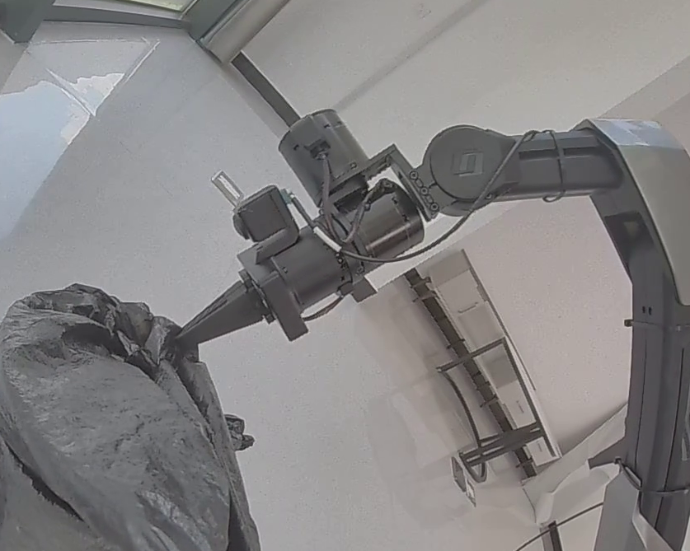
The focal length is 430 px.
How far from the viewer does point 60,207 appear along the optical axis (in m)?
0.647

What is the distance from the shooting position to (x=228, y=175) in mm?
1394

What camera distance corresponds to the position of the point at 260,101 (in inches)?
96.54

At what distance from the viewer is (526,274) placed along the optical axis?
297.2 centimetres

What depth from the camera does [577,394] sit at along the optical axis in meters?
3.390

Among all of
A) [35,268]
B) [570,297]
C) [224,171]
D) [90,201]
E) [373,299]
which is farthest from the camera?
[570,297]

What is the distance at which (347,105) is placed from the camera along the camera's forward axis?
261.9 cm

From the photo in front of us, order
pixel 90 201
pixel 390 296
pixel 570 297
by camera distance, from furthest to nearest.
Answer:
pixel 570 297, pixel 390 296, pixel 90 201

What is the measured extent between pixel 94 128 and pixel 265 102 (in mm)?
1848

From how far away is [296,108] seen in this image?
2.621 metres

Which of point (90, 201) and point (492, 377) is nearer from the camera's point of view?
point (90, 201)

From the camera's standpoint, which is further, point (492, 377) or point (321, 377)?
point (492, 377)

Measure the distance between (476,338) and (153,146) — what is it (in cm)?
253.2

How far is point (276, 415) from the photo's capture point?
2.904 feet

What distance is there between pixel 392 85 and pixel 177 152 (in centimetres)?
176.8

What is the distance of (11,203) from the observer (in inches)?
21.64

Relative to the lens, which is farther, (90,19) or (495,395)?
(495,395)

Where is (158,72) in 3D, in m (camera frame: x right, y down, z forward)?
(-0.634, -0.775, 1.414)

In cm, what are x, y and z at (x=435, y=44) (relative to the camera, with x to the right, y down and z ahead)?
(58.2, -133.1, 244.8)

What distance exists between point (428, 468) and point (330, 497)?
2.668ft

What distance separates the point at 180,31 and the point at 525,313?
281.2cm

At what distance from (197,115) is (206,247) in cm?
71.7

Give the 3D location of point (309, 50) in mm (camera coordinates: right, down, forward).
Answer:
(-147, -1351, 2477)
